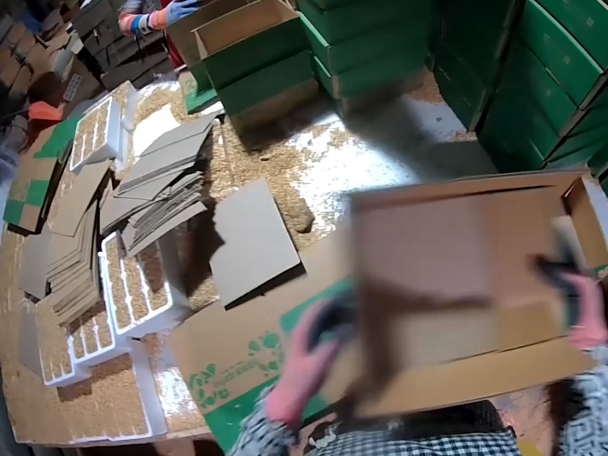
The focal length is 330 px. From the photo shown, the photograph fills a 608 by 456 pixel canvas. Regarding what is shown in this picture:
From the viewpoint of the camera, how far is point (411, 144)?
781mm

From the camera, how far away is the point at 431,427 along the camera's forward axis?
1.303ft

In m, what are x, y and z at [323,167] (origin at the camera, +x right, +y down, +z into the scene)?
(0.045, -0.147, 0.803)

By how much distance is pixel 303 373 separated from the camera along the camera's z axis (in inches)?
13.77

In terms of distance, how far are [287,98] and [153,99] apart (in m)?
0.570

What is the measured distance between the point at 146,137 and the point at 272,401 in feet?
3.116

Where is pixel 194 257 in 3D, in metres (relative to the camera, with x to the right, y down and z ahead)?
(-0.245, 0.063, 0.707)

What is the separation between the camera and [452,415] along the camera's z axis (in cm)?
39.5

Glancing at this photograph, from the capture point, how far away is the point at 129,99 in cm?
104.1

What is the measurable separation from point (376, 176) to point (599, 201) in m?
0.618

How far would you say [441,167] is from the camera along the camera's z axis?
75.0 centimetres

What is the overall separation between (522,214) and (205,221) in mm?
620

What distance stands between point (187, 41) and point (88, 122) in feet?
1.426

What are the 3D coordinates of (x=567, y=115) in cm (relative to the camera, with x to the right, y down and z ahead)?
(41.6, -19.0, 39.0)

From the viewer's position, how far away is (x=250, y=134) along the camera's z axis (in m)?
0.870

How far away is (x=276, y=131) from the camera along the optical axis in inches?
34.30

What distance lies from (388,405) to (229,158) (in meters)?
0.679

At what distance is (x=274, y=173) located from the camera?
81.7 cm
